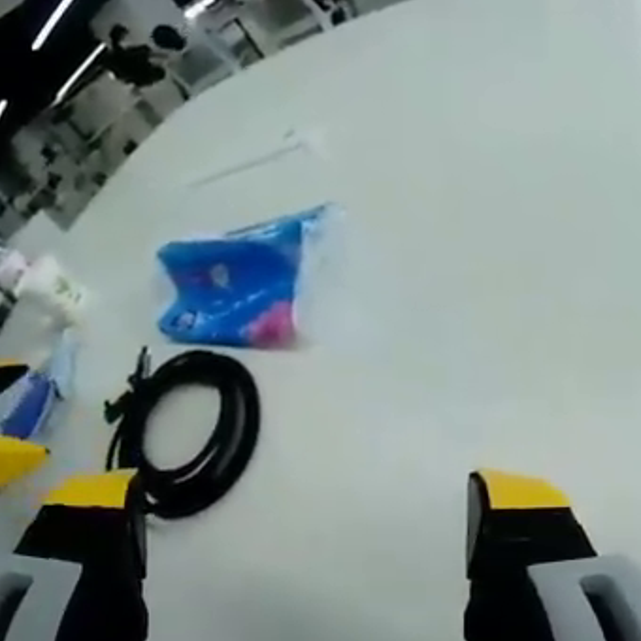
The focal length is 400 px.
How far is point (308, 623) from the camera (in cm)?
11.8
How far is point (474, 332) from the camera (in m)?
0.166
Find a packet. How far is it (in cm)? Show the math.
Location: (240, 281)
Opposite edges: (241, 230), (241, 347)
Span in the image = 347 - 230 = 117 px
Actual span ≈ 7.8 cm
Distance from the camera = focal length * actual span / span in the image = 400 * 7.8 / 117 = 26.7 cm
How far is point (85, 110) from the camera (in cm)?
422.9
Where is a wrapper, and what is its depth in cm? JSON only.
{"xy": [40, 394], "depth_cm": 34.5}
